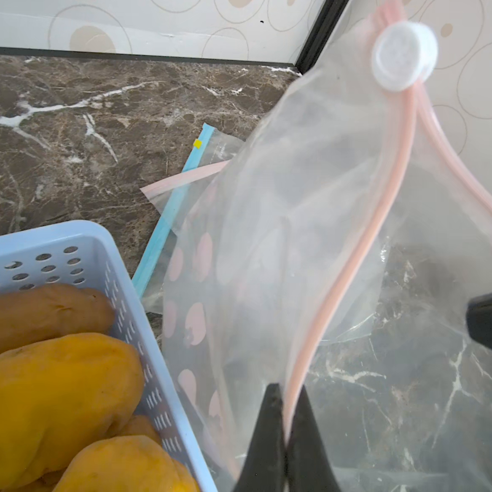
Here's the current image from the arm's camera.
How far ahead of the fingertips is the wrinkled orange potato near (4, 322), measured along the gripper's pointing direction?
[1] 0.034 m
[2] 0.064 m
2
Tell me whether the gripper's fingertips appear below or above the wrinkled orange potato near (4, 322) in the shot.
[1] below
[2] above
1
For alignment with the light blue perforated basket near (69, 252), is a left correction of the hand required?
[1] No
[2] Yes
2
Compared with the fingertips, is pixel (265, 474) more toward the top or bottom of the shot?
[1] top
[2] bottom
2
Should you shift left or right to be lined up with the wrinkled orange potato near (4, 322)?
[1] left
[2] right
1
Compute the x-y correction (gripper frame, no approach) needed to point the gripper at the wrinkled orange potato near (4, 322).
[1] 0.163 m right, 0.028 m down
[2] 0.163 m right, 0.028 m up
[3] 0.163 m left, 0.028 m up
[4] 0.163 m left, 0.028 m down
4
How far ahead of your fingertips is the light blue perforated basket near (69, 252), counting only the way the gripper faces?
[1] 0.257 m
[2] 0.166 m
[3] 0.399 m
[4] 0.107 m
4
